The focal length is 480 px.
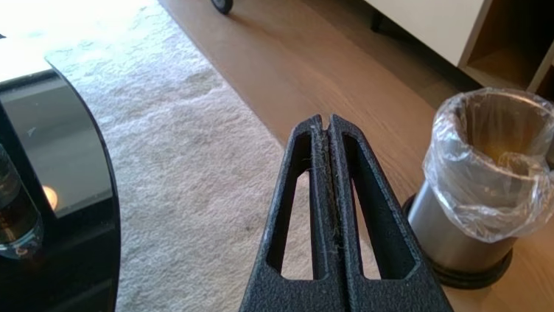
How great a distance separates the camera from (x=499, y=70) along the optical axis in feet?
3.69

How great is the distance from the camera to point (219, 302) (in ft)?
2.75

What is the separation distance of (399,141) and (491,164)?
0.47 meters

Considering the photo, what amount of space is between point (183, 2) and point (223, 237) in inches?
34.70

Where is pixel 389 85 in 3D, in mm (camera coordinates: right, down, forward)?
(297, -184, 1284)

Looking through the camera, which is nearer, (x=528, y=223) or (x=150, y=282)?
(x=528, y=223)

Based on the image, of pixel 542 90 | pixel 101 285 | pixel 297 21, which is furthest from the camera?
pixel 297 21

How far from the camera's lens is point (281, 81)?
49.98 inches

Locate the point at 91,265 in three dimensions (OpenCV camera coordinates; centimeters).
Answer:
(-13.3, 7.9, 34.7)

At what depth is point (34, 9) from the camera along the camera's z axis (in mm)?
1440

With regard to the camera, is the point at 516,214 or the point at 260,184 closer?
the point at 516,214

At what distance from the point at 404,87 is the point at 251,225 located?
60.2 cm

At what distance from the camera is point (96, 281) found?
0.34m

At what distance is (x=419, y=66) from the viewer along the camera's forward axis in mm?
1353

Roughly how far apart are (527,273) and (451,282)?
0.16 meters

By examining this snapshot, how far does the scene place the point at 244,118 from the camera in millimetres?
1161

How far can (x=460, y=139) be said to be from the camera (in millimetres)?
707
